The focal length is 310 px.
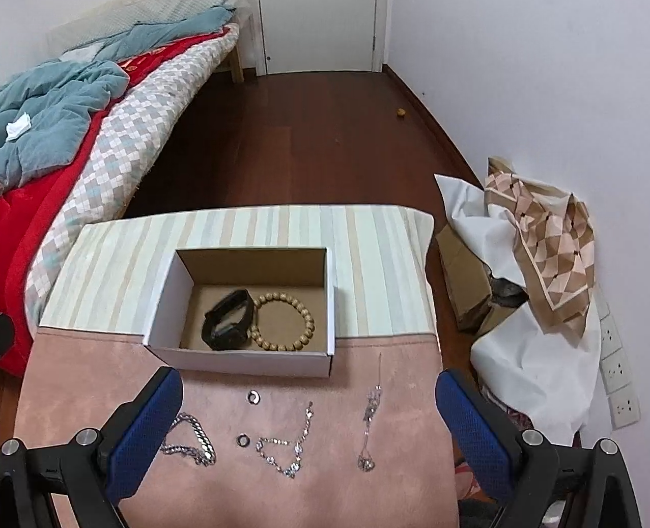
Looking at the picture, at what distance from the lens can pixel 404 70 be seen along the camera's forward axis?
1704 millimetres

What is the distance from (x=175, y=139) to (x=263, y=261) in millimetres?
1490

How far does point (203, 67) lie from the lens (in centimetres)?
104.1

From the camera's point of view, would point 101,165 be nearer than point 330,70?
Yes

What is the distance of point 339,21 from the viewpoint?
1.719 meters

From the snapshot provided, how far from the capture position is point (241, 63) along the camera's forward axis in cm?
190.3

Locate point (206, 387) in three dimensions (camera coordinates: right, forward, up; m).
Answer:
(-0.127, 0.305, -0.133)

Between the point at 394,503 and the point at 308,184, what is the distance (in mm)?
1114

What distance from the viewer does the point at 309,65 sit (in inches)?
78.99

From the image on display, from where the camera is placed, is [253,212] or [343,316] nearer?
[343,316]

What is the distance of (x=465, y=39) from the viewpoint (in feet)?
3.113

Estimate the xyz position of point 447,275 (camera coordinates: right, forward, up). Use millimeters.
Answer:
(345, 840, -30)

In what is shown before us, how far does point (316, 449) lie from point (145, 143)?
0.736 meters

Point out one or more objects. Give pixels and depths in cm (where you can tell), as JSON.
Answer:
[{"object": "thin bracelet", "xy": [288, 444]}, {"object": "thick silver chain", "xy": [203, 446]}, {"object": "bed", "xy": [30, 138]}, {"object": "necklace", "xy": [371, 418]}, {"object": "black wristband", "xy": [229, 320]}, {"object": "open cardboard box", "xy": [238, 362], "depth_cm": 27.7}]

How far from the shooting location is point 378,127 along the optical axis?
1.499 meters

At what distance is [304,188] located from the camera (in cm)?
118.0

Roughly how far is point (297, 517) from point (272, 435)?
91mm

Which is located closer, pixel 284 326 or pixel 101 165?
pixel 284 326
